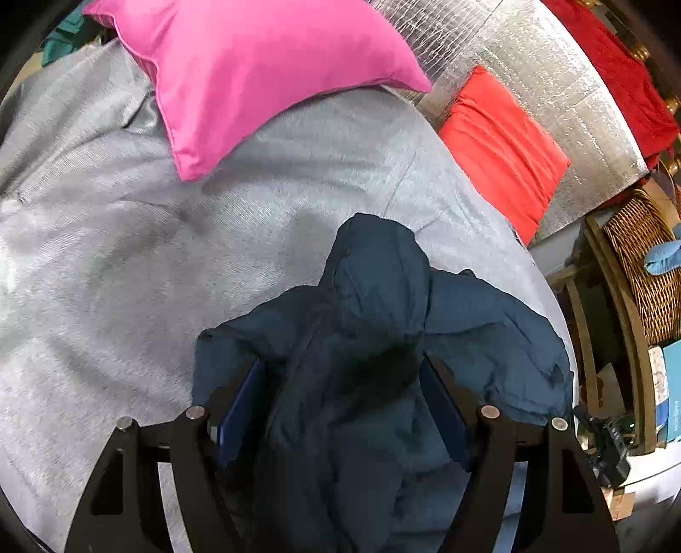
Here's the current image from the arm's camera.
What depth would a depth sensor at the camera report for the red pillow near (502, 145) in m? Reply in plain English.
It's about 0.476 m away.
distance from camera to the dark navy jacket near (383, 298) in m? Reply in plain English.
Roughly 0.125 m.
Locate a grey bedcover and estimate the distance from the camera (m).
(128, 255), 0.128 m
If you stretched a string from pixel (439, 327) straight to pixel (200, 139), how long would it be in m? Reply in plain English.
I'd say 0.203 m.
